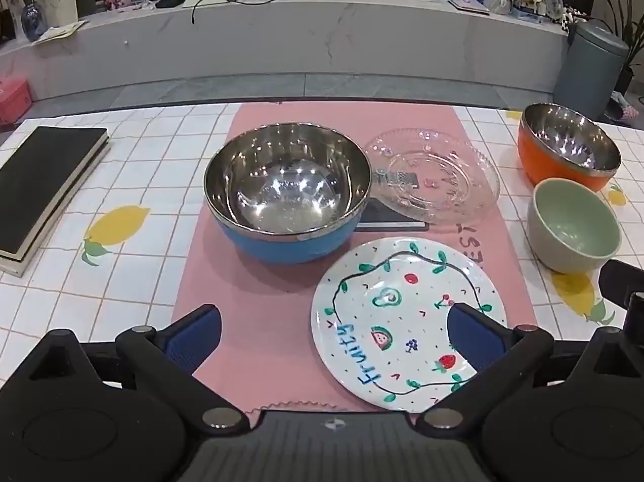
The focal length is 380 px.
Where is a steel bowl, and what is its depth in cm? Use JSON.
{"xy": [288, 187], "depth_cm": 32.6}
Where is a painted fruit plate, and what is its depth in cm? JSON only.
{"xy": [381, 303], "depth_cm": 28.5}
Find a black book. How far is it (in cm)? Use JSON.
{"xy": [52, 153], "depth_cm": 37.7}
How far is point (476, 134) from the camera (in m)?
0.462
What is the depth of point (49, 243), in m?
0.314
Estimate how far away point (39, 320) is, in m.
0.255
